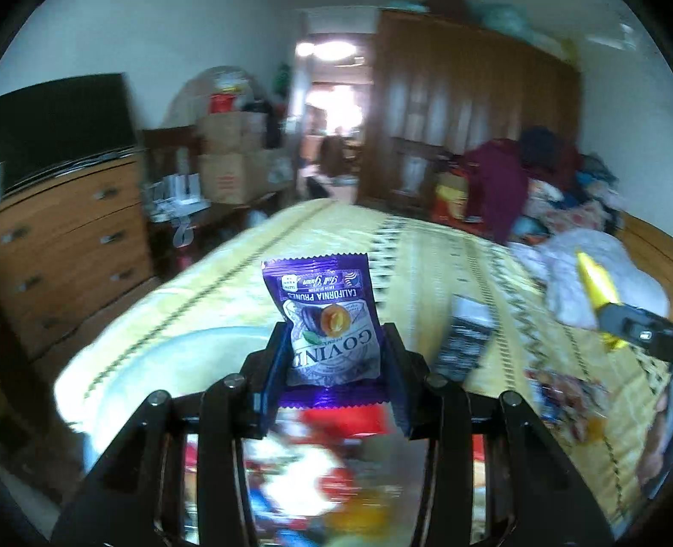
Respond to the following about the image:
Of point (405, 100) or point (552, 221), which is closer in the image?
point (552, 221)

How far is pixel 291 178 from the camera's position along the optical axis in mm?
2198

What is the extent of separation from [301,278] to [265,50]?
266.1cm

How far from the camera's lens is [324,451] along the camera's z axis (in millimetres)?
214

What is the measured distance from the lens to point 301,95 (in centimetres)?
203.8

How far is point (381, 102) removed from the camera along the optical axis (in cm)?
177.3

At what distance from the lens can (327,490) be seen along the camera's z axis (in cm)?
18.0

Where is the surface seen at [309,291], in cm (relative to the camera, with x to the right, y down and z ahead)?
(-1.2, 0.8, 11.8)

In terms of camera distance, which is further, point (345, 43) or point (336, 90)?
point (336, 90)

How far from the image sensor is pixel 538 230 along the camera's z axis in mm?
1364

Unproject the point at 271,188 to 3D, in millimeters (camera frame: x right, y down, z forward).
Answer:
(-488, -642, 1864)

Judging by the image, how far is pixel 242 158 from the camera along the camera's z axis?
4.510 feet

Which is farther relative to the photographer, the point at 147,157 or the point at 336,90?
the point at 336,90

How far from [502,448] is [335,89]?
16.052 feet

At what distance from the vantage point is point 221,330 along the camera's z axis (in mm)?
326

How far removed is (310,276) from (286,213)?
40.01 inches

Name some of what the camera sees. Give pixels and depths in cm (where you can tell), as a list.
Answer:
- bed (442, 257): 95.2 cm
- brown wardrobe (464, 103): 156.4 cm
- pale blue basin (165, 368): 26.2 cm
- dark television (62, 125)

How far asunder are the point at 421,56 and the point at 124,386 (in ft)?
8.042
